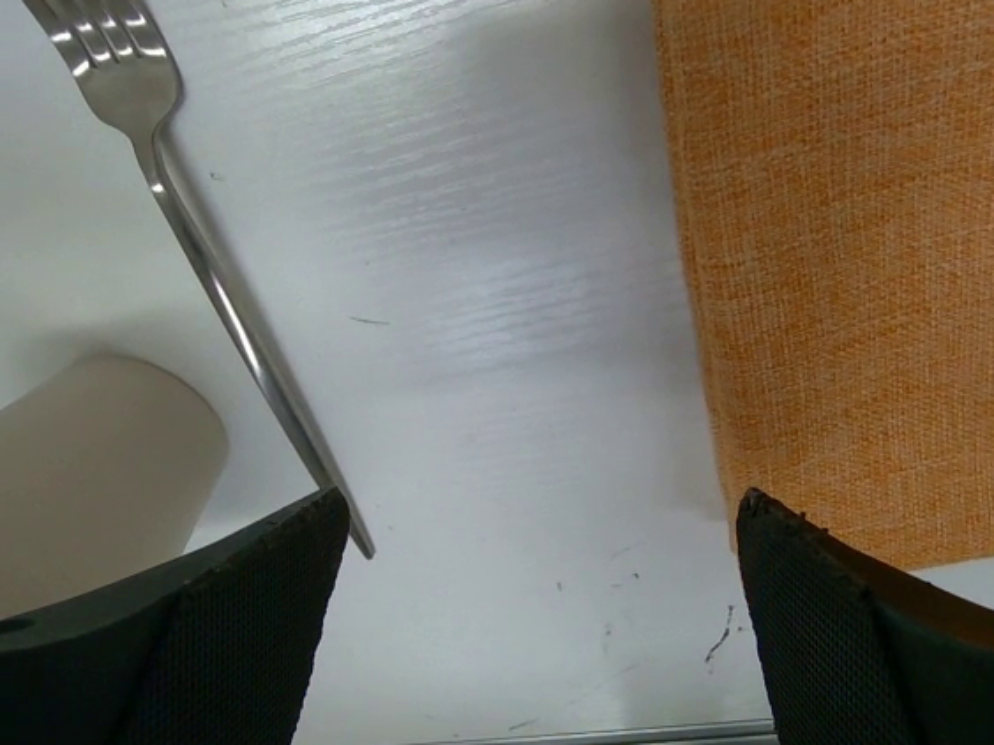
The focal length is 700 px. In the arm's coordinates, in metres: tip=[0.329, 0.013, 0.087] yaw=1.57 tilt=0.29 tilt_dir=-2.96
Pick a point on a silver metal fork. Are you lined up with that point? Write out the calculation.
Silver metal fork: at (112, 45)
Spot straight below the gripper: (561, 334)
Gap right in the image ≈ -0.109 m
Gap up in the image ≈ 0.080 m
Image right, in the arm's axes = (cos(yaw), sin(yaw)) = (cos(1.57), sin(1.57)) = (0.001, 1.000)
Image up, in the arm's axes = (-sin(yaw), cos(yaw)) = (-1.000, 0.001)
Move = gap right * image right + gap up * image up = -0.109 * (0.001, 1.000) + 0.080 * (-1.000, 0.001) = (-0.080, -0.109) m
Goal = tip + move = (0.329, 0.013) + (-0.080, -0.109) = (0.249, -0.096) m
Distance to move = sqrt((-0.080)^2 + (-0.109)^2) = 0.135 m
Lined up (within 0.02 m)? 0.135 >= 0.02, so no
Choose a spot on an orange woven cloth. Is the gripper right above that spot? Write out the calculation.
Orange woven cloth: at (901, 163)
Spot straight below the gripper: (561, 334)
Gap right in the image ≈ 0.083 m
Gap up in the image ≈ 0.056 m
Image right, in the arm's axes = (cos(yaw), sin(yaw)) = (cos(1.57), sin(1.57)) = (0.001, 1.000)
Image up, in the arm's axes = (-sin(yaw), cos(yaw)) = (-1.000, 0.001)
Move = gap right * image right + gap up * image up = 0.083 * (0.001, 1.000) + 0.056 * (-1.000, 0.001) = (-0.056, 0.083) m
Goal = tip + move = (0.329, 0.013) + (-0.056, 0.083) = (0.273, 0.096) m
Distance to move = sqrt((-0.056)^2 + 0.083^2) = 0.100 m
Lined up (within 0.02 m)? 0.100 >= 0.02, so no
